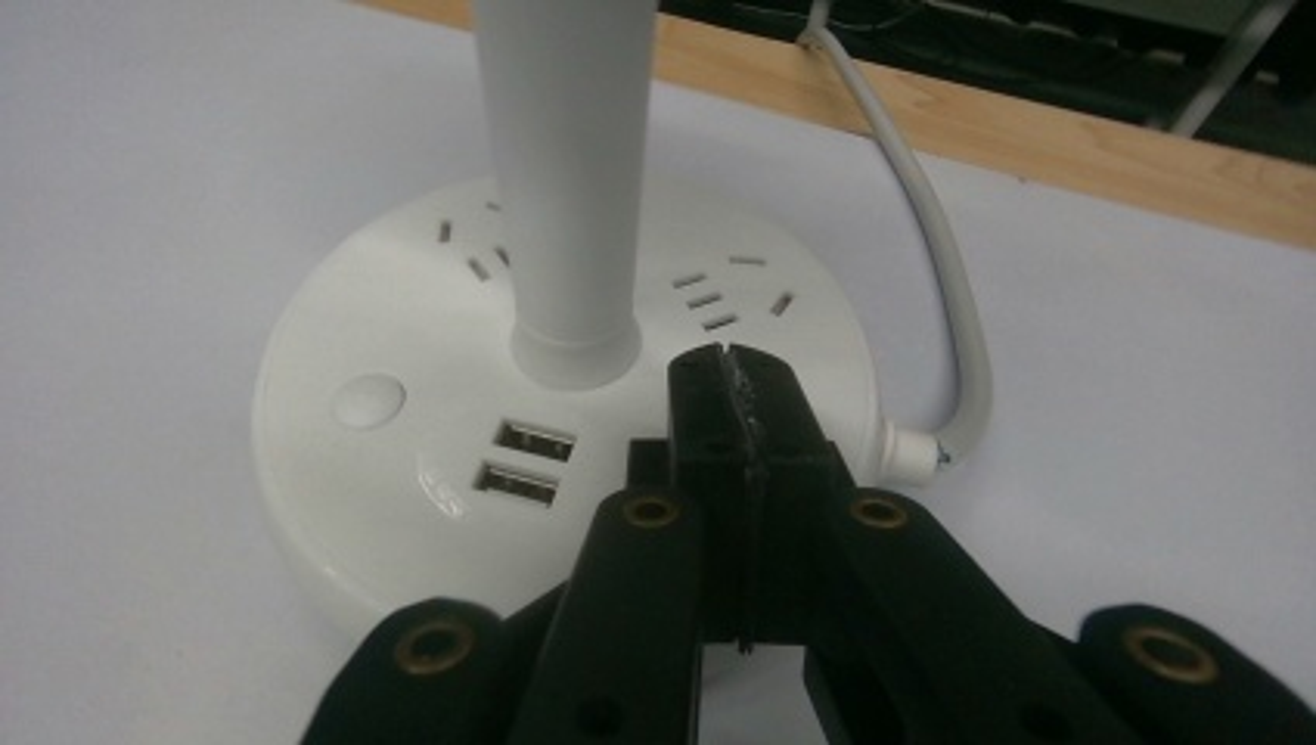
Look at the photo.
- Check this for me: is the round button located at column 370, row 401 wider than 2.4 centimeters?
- No.
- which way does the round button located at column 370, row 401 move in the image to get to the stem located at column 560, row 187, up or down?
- Up.
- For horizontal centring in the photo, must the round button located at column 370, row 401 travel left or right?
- Right.
